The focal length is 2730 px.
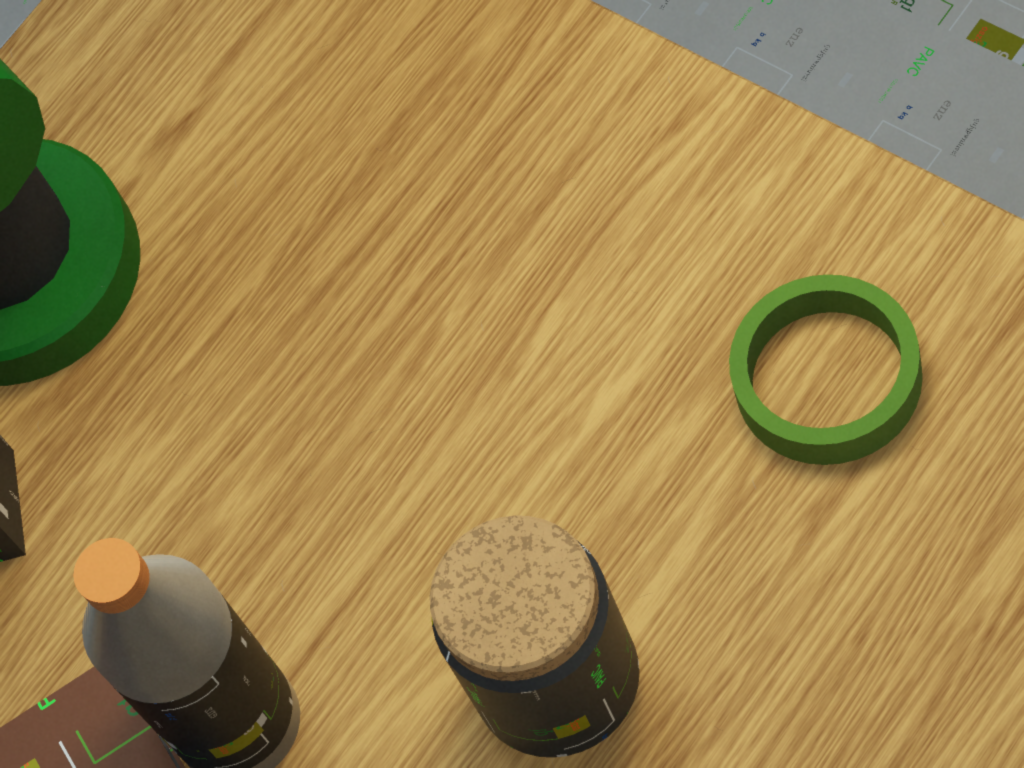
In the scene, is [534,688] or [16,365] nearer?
[534,688]

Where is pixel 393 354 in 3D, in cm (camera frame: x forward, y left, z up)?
(142.5, 6.2, 1.5)

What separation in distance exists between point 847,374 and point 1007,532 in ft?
0.384

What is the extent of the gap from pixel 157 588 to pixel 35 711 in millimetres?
175

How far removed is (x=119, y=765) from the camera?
1.313 m

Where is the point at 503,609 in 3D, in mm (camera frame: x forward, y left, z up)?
(1220, 4, -101)

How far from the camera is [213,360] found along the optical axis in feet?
4.740

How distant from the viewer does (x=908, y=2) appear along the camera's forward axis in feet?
7.843

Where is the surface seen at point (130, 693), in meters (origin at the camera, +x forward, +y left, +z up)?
(1.226, 0.171, -0.139)

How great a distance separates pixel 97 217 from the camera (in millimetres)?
1457

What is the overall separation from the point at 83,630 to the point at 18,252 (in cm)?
26.3

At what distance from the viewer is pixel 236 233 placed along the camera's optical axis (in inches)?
58.15

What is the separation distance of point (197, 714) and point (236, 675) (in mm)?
25

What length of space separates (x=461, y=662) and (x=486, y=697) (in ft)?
0.091

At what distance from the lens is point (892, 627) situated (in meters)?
1.305

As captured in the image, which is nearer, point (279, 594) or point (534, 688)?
point (534, 688)

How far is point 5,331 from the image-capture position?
4.713 feet

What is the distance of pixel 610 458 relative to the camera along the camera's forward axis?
137.4cm

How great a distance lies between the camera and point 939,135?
7.631 ft

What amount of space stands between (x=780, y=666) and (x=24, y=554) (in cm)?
39.8
